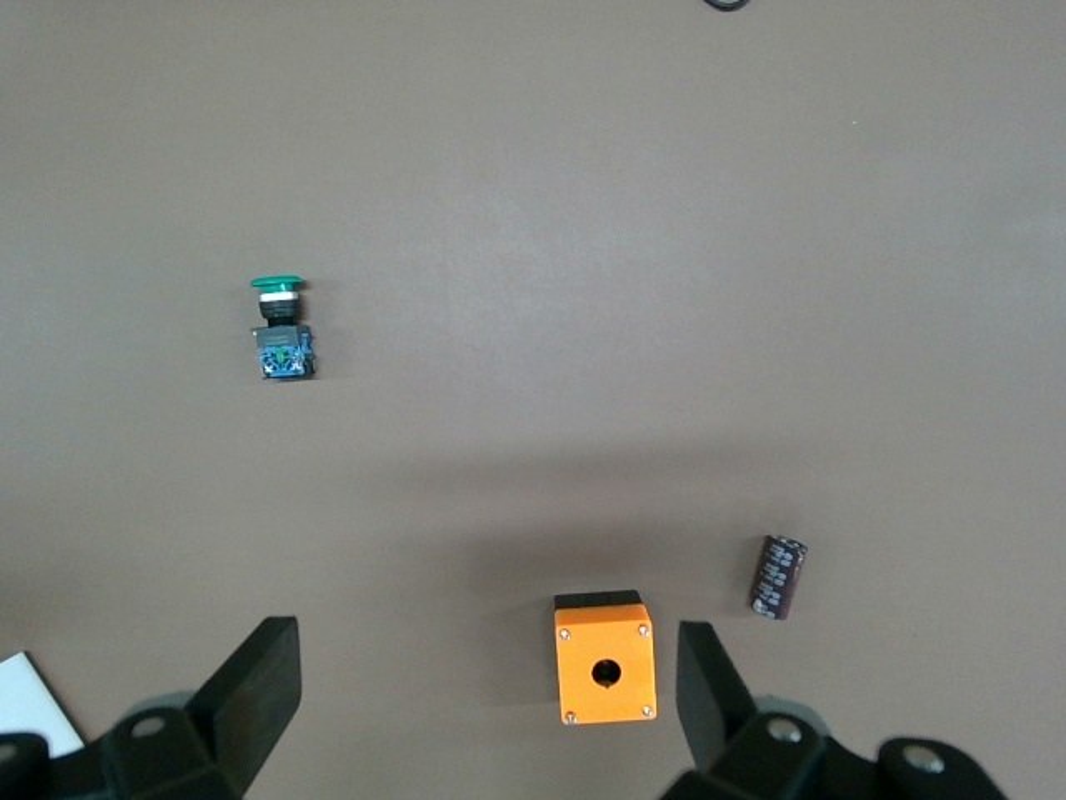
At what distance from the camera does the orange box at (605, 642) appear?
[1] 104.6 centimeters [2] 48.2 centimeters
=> 2
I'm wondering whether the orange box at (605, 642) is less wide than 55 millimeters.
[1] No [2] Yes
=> 1
